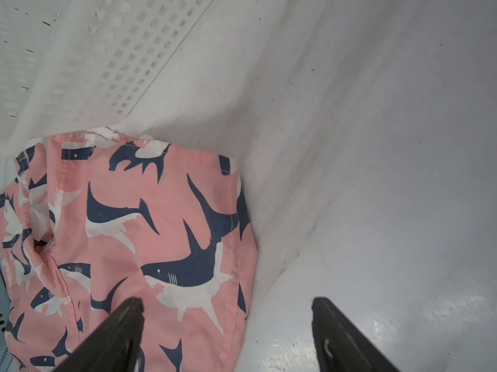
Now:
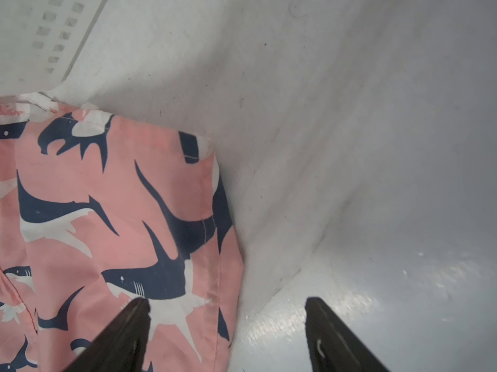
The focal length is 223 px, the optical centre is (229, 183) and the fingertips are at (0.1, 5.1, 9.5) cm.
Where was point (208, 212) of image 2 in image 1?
[234, 210]
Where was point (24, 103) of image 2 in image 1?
[91, 134]
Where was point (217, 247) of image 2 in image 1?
[239, 235]
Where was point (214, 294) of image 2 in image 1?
[236, 271]
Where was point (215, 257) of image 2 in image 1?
[237, 243]
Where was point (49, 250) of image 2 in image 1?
[105, 244]
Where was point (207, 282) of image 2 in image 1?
[231, 260]
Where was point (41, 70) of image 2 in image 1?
[114, 111]
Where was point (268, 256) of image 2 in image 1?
[275, 244]
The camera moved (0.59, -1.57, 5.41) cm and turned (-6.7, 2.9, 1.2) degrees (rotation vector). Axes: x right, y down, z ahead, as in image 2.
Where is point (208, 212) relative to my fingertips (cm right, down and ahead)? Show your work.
Same point in image 1: (234, 210)
Lens distortion: small
Without the rotation = (234, 210) rotated by (6.7, -2.9, -1.2) degrees = (223, 184)
Parallax in y = 184 - 212 = -28 px
Pixels from centre = 184 - 183 = 1 px
Depth = (focal length * move down - pixels from centre * move ahead) / parallax = (223 * (-1.57) - 1 * 5.41) / (-28) = (-350.11 - 5.41) / (-28) = -355.52 / (-28) = 12.7 cm
Right of the camera = (x - centre x) * depth / focal length = (208 - 229) * 12.7 / 223 = -1.2 cm
Down from the camera = (y - centre y) * depth / focal length = (212 - 183) * 12.7 / 223 = 1.7 cm
Offset = (right, down, depth) - fingertips = (-1.2, 1.7, 12.7) - (0.1, 5.1, 9.5) = (-1.3, -3.4, 3.2) cm
Would the fingertips close on that exact spot? no
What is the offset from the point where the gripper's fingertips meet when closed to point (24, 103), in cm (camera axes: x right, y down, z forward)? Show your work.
Same point in image 1: (91, 134)
Lens distortion: small
Without the rotation = (91, 134) rotated by (6.7, -2.9, -1.2) degrees = (68, 107)
Parallax in x = 68 - 24 = 44 px
Pixels from centre = 68 - 229 = -161 px
Depth = (focal length * move right - pixels from centre * move ahead) / parallax = (223 * 0.59 - (-161) * 5.41) / 44 = (131.57 - (-871.01)) / 44 = 1002.58 / 44 = 22.8 cm
Right of the camera ≈ -21.1 cm
Down from the camera ≈ -7.6 cm
Offset = (right, down, depth) - fingertips = (-21.1, -7.6, 22.8) - (0.1, 5.1, 9.5) = (-21.2, -12.7, 13.3) cm
Would the fingertips close on that exact spot? no
